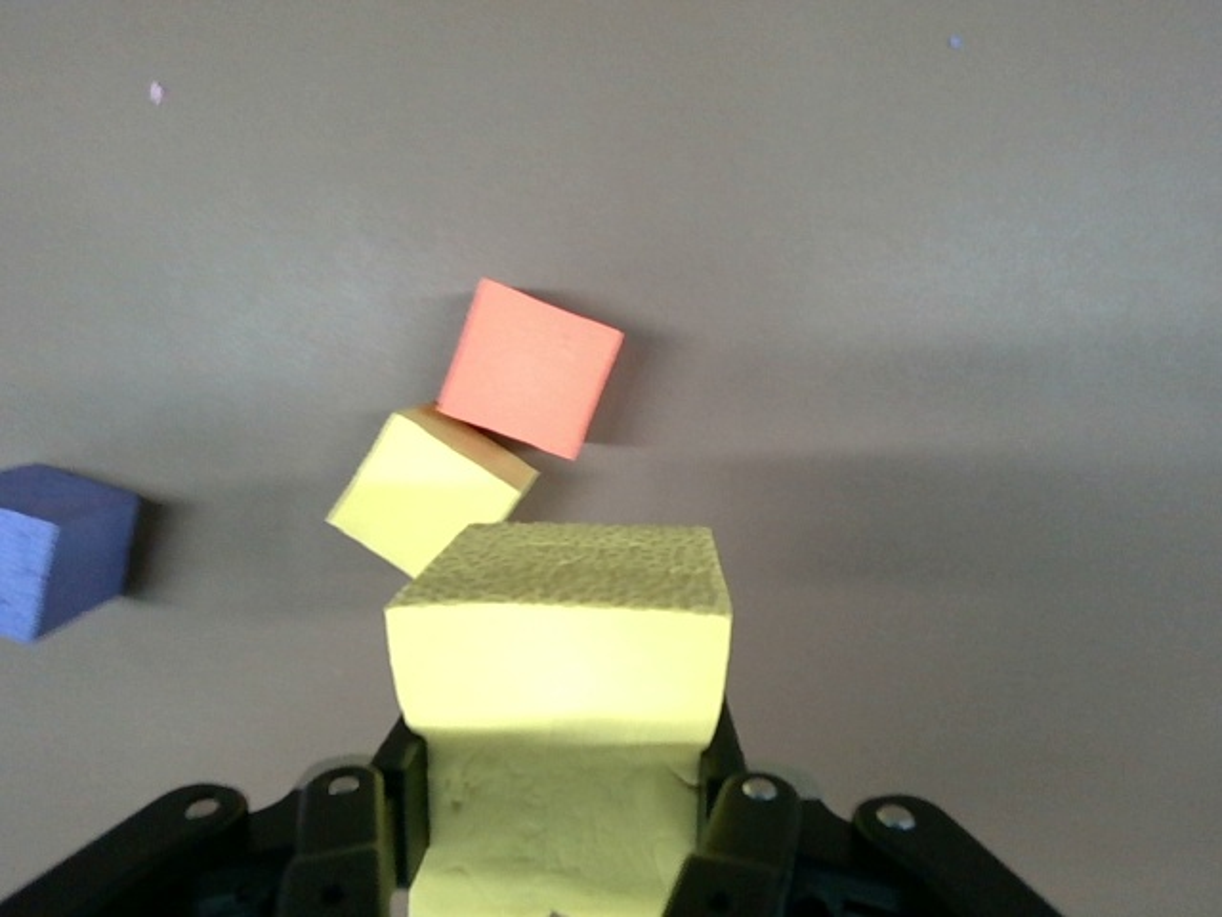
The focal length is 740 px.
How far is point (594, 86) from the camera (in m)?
0.349
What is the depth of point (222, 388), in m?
0.376
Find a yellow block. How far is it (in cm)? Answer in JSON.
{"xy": [562, 650], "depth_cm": 12.5}
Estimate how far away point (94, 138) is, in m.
0.356
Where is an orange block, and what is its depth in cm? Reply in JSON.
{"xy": [531, 362], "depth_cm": 31.2}
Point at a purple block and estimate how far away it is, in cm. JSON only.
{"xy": [65, 524], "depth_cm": 33.5}
